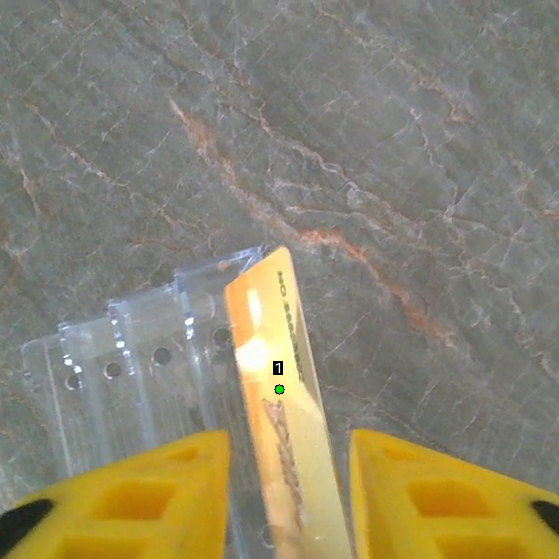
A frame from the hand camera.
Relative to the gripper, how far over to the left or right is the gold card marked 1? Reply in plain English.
In the left-right direction, the gold card marked 1 is displaced from the claw by 0.3 centimeters to the left.
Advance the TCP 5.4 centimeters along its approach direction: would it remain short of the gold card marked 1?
no
